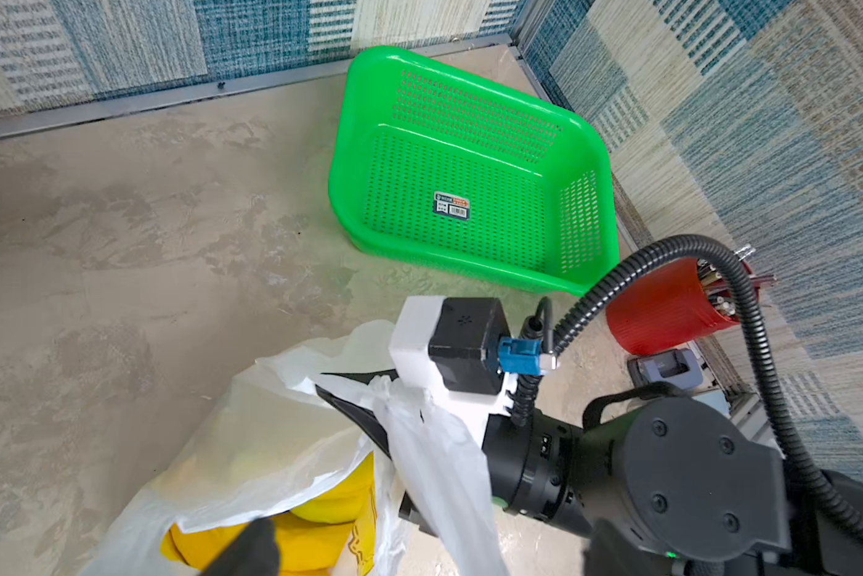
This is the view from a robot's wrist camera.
Q: Measured side to side, is the green plastic basket larger than 15 centimetres?
A: yes
Q: Could you estimate how far the green plastic basket is from the camera? Round it. Say it as you would aloud.
A: sixty-two centimetres
